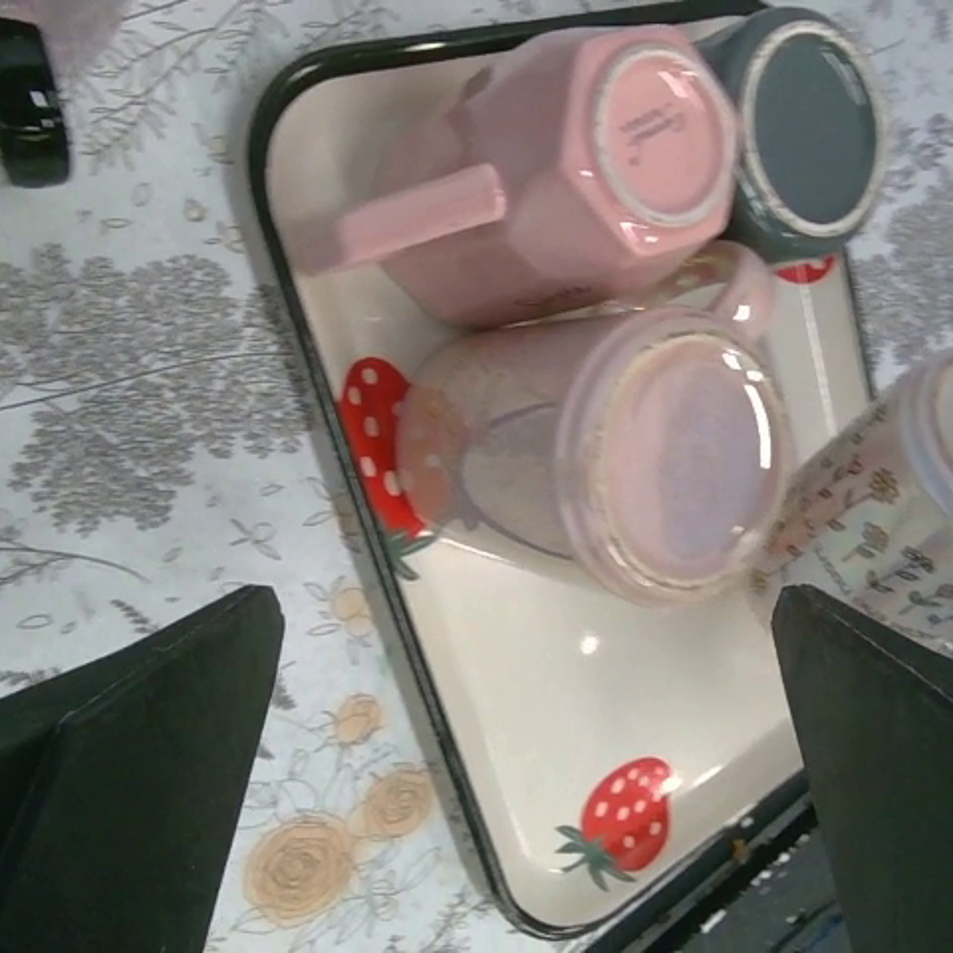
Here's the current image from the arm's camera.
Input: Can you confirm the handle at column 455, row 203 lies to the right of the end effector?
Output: No.
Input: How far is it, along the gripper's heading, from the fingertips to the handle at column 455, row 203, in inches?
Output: 5.0
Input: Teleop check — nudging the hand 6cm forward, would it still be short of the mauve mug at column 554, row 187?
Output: Yes.
